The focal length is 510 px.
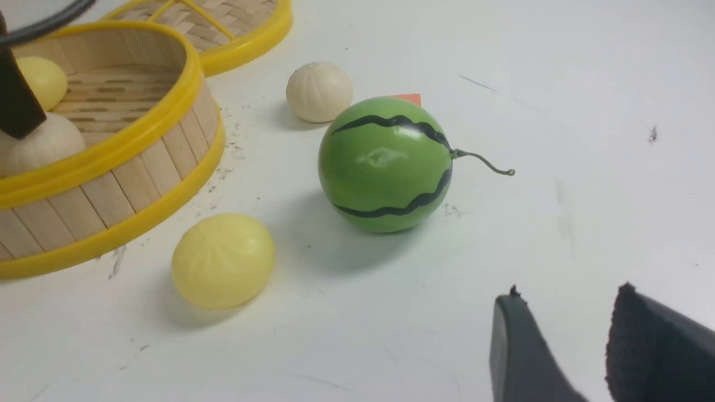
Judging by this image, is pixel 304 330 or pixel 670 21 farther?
pixel 670 21

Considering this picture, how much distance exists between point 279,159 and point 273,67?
5.76 inches

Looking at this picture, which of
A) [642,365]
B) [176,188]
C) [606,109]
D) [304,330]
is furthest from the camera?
[606,109]

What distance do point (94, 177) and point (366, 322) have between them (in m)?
0.175

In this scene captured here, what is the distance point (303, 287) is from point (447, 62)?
0.866 ft

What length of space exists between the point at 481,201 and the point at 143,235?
0.712 ft

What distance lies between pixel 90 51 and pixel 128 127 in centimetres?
18.4

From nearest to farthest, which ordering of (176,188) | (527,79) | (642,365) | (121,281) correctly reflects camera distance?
(642,365) → (121,281) → (176,188) → (527,79)

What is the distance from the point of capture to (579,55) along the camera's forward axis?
431mm

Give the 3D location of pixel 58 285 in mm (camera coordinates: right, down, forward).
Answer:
(-186, 45, 305)

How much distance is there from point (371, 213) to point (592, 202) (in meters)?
0.138

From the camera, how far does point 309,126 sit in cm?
40.0

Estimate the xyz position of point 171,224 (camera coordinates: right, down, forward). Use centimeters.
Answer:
(-12.9, 0.9, 33.4)

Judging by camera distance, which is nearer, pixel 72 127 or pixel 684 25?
pixel 72 127

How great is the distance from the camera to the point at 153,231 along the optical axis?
1.084ft

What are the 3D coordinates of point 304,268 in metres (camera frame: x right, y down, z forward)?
(-0.037, 0.034, 0.292)

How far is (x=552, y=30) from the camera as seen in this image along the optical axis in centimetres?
46.9

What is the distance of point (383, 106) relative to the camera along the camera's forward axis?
266mm

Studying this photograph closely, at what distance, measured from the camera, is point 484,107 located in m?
0.392

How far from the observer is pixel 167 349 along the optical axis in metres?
0.263

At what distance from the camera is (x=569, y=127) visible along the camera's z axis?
361mm

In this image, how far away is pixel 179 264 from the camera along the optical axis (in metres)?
0.262

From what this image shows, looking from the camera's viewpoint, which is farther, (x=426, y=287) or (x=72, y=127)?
(x=72, y=127)
